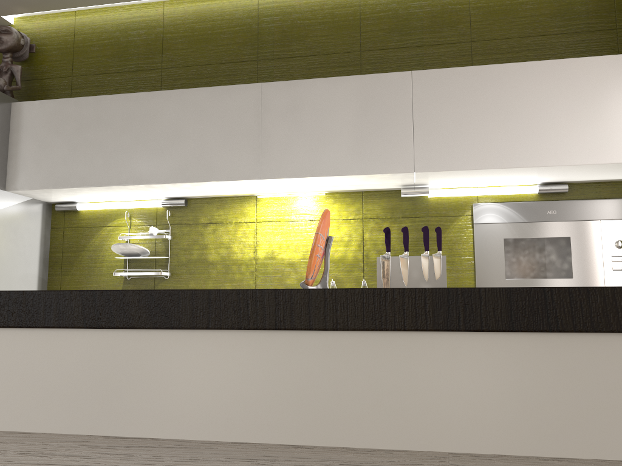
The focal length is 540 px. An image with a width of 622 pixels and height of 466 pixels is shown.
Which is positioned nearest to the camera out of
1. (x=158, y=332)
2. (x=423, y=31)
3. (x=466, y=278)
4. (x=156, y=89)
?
(x=158, y=332)

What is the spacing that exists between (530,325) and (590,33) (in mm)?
2302

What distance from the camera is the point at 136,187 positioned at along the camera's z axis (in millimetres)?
2442

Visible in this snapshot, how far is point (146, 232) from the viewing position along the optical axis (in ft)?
8.94

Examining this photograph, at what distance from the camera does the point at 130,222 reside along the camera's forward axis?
2.75 meters

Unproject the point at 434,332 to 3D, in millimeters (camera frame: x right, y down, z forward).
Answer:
(151, 122, 660)

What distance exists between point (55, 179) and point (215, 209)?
0.74m

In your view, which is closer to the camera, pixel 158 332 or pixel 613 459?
pixel 613 459

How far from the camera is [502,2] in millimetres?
2532

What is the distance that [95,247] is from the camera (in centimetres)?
277

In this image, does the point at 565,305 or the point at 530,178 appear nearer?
the point at 565,305

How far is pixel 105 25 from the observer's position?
115 inches

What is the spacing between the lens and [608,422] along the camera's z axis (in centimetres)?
61

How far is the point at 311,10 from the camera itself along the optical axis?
2.71 m

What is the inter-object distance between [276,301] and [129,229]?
2226mm

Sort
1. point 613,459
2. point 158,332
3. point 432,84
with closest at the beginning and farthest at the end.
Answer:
point 613,459 < point 158,332 < point 432,84

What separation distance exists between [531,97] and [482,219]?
0.56 metres

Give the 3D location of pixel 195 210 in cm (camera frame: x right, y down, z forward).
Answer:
(-58, -11, 269)

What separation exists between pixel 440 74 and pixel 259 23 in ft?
3.44

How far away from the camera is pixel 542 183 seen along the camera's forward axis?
2385 millimetres

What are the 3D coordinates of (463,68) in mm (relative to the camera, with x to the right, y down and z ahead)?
(621, -668, 2191)

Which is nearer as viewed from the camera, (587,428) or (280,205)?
(587,428)

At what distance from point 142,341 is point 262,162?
1635 mm
